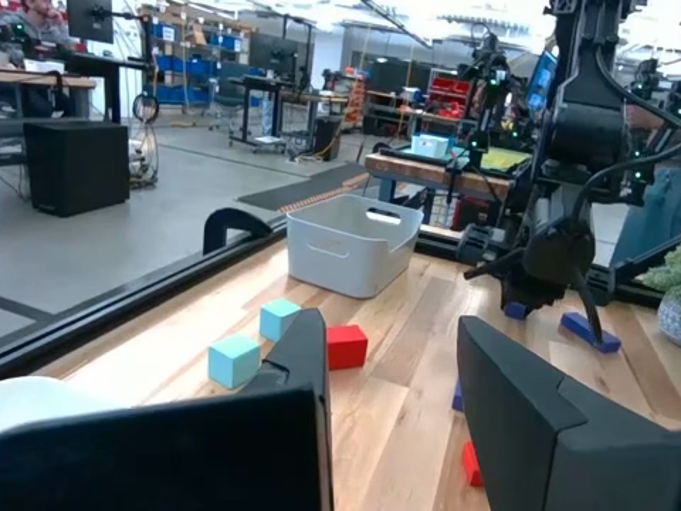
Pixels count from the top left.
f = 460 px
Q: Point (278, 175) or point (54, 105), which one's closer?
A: point (54, 105)
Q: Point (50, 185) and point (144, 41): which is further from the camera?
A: point (144, 41)
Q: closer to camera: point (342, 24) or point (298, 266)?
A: point (298, 266)
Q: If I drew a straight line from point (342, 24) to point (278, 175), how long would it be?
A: 5.1ft
